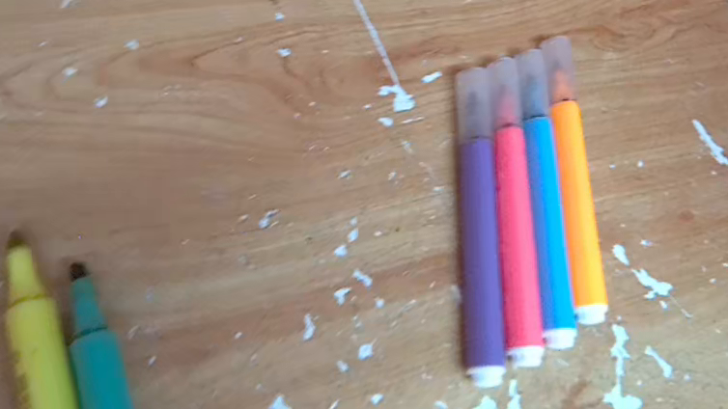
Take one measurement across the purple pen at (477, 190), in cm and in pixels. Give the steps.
Physical size ≈ 13.0 cm
Endpoints: (472, 68), (486, 386)
Size in pixels = sqrt((486 - 472)^2 + (386 - 68)^2) = 318 px
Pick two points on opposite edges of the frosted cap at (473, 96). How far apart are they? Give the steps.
Physical size ≈ 3.1 cm
Endpoints: (472, 68), (475, 139)
Size in pixels = sqrt((475 - 472)^2 + (139 - 68)^2) = 71 px
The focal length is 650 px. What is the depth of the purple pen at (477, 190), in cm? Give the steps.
Depth = focal length * physical size / size in pixels = 650 * 13.0 / 318 = 26.6 cm
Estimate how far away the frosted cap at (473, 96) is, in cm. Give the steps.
Depth = focal length * physical size / size in pixels = 650 * 3.1 / 71 = 28.4 cm
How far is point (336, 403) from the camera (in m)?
0.246
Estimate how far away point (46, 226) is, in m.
0.242
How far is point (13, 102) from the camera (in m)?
0.256
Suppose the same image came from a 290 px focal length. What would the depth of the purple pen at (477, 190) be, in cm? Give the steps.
Depth = focal length * physical size / size in pixels = 290 * 13.0 / 318 = 11.9 cm
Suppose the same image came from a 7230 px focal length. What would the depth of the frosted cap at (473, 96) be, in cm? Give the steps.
Depth = focal length * physical size / size in pixels = 7230 * 3.1 / 71 = 315.7 cm
